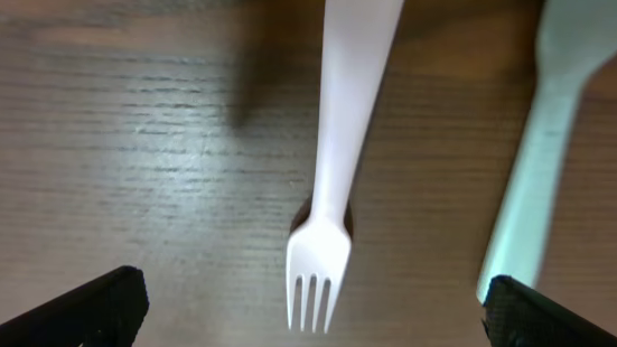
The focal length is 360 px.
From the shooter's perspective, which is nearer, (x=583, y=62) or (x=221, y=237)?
(x=583, y=62)

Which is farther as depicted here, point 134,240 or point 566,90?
point 134,240

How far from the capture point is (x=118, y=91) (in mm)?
119

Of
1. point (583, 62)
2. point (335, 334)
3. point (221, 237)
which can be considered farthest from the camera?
point (335, 334)

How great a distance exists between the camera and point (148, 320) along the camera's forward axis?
180mm

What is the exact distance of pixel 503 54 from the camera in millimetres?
110

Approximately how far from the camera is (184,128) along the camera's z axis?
0.413 feet

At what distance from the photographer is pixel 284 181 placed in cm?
13.6

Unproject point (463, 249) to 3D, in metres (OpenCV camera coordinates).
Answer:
(0.064, 0.031, 0.151)

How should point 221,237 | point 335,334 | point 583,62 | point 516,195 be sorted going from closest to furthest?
point 583,62 < point 516,195 < point 221,237 < point 335,334

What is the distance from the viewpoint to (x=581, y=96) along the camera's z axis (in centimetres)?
11.6

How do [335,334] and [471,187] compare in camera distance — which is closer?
[471,187]

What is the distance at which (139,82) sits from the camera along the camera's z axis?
0.386ft

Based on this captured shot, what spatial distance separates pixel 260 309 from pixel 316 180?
0.081 m

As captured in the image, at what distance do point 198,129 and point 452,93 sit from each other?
0.282ft

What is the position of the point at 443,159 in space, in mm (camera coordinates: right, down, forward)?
(49, -5, 129)

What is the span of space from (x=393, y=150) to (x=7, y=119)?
135 millimetres

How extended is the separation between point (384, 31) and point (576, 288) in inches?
5.78

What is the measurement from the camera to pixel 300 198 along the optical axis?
14.0 centimetres

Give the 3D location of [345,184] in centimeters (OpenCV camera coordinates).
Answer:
(1.3, 0.4, 12.6)

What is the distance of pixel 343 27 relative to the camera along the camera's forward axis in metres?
0.101

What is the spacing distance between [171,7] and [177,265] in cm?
10.6
